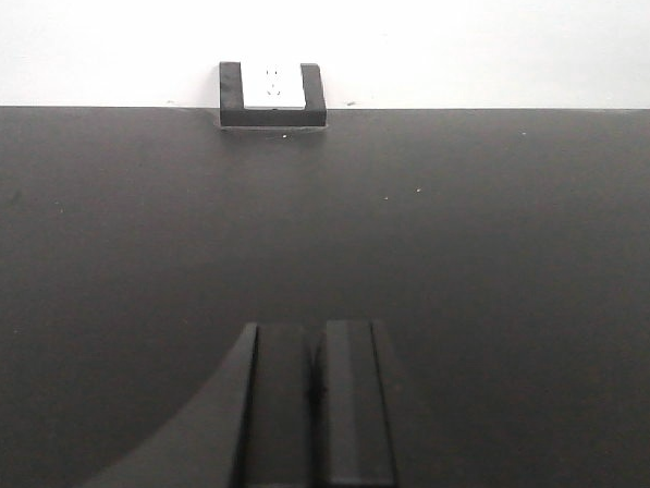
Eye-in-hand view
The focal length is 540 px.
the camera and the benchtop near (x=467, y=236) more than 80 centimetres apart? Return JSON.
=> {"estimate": false}
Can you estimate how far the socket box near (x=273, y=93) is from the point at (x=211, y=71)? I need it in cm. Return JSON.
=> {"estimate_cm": 10.5}
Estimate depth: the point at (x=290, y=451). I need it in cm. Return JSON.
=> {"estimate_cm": 8.3}
